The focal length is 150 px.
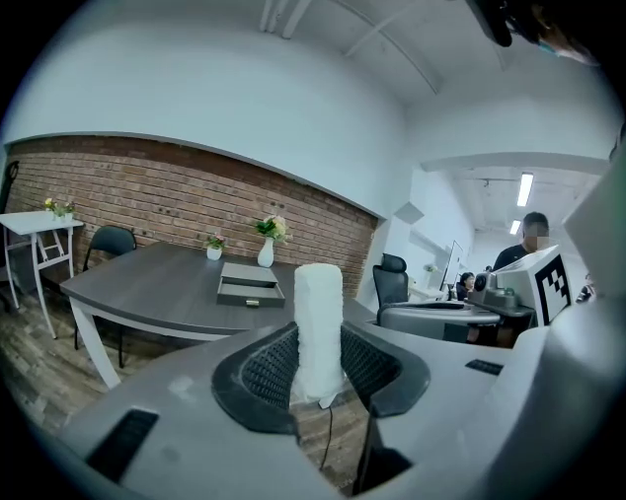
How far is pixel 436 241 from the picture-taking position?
7.199ft

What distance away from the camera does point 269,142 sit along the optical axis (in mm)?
845

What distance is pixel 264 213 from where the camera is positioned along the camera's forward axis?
1.059 metres

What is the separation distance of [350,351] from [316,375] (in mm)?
31

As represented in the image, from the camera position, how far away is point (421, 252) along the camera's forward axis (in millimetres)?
2201

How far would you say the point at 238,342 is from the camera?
7.0cm

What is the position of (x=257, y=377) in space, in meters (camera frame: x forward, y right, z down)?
(0.061, -0.029, 0.066)

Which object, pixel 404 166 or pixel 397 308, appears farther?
pixel 404 166

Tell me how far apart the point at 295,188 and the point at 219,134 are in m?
0.657

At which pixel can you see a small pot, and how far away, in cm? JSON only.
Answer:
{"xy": [212, 250], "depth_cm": 78.2}

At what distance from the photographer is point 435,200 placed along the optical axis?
1.987 m

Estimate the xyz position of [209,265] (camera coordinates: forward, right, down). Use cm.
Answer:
(68.8, -53.8, 8.2)

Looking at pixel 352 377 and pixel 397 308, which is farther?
pixel 397 308

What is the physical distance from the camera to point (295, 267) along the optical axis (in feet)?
3.761

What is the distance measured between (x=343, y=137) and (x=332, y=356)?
143.9 centimetres

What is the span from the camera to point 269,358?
7.0 centimetres

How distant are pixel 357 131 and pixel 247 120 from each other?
949mm
